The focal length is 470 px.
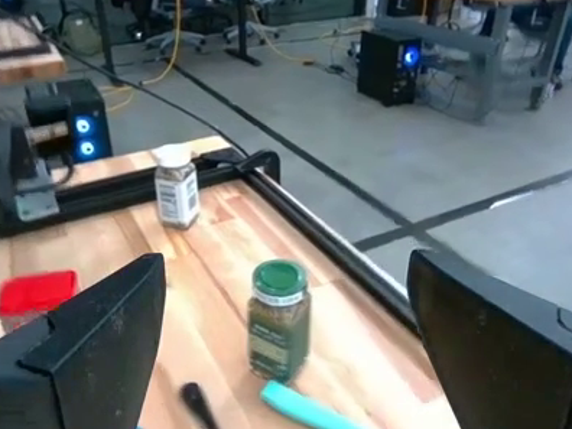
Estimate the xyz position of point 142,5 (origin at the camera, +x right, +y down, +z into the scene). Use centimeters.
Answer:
(-138.7, -202.2, 437.9)

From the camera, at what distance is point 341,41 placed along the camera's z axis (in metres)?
5.142

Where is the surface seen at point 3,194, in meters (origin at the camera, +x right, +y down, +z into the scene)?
(-0.229, -0.016, 0.364)

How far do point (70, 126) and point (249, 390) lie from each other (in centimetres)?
29.4

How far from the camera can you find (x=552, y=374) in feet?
0.239

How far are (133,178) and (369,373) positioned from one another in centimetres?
47.4

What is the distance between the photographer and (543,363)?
7.4 centimetres

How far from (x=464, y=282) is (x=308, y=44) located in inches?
210.70

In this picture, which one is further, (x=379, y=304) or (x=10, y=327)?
(x=379, y=304)

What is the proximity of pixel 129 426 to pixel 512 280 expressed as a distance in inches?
80.76

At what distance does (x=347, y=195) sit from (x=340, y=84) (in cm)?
197.7

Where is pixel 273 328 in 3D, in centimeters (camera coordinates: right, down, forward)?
(-1.1, 9.3, 38.9)

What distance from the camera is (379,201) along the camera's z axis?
2419 millimetres

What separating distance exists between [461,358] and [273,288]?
0.284 m

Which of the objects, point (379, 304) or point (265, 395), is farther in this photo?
point (379, 304)

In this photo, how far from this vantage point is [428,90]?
142.35 inches

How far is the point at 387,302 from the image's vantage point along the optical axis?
1.656ft

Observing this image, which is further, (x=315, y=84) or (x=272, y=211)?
(x=315, y=84)

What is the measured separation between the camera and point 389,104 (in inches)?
141.34

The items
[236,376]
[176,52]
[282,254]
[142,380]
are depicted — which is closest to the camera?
[142,380]

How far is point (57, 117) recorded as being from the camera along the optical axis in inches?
16.36

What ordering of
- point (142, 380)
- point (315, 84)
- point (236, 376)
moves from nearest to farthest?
point (142, 380), point (236, 376), point (315, 84)

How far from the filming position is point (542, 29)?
3.337 meters
